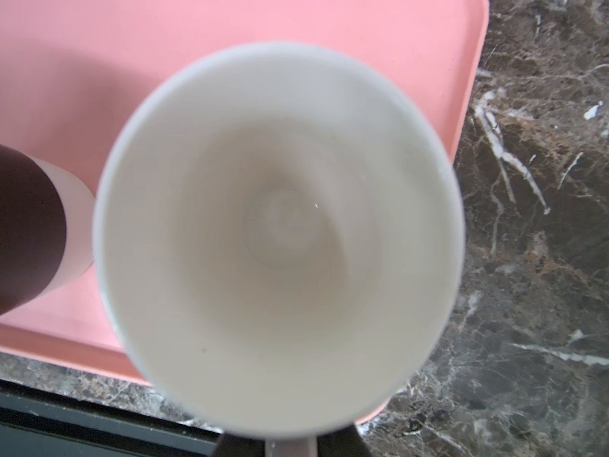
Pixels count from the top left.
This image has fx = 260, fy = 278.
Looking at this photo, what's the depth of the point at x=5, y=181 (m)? 0.092
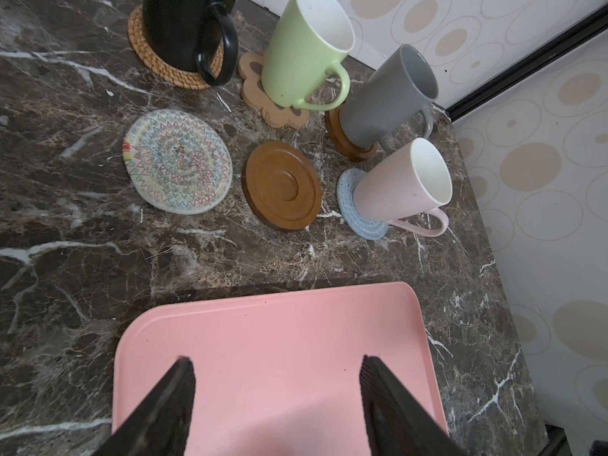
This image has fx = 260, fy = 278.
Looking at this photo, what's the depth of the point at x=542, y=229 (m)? 0.632
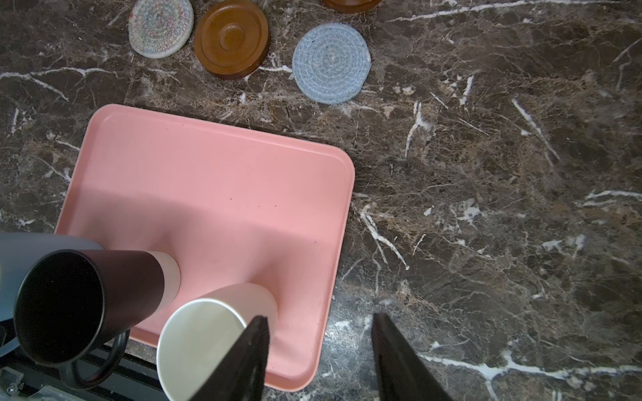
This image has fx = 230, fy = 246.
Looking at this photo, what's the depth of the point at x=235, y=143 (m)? 0.302
